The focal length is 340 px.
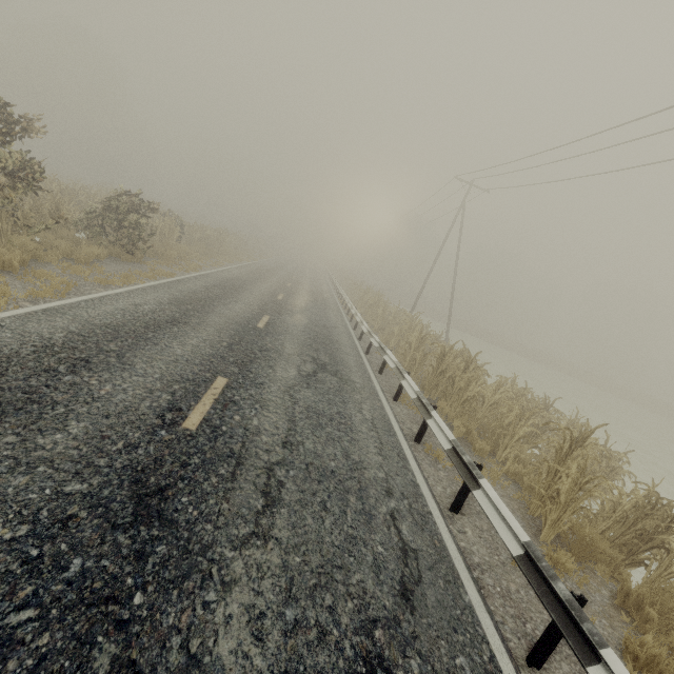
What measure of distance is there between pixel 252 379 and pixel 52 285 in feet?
17.3

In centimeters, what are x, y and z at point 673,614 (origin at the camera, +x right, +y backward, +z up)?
(474, -475, -391)

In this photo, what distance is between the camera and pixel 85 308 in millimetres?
6887

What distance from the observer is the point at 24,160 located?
8.52 m

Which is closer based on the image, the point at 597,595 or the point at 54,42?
the point at 597,595

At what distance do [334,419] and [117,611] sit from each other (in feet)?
13.9

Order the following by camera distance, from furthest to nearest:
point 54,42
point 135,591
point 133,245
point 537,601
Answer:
point 54,42 → point 133,245 → point 537,601 → point 135,591

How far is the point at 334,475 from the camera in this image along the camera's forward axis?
4.62 m

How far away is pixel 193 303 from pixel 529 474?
9.51 metres

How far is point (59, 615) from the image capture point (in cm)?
212

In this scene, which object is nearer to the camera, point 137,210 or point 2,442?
point 2,442

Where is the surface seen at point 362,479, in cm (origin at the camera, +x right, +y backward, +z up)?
(37, -482, -204)

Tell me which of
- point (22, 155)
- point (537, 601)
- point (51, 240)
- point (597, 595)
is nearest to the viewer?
point (537, 601)

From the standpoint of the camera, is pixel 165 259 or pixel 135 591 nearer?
pixel 135 591

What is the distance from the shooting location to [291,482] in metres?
4.12

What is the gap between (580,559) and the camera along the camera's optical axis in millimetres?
5285

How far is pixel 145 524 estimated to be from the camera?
9.49 ft
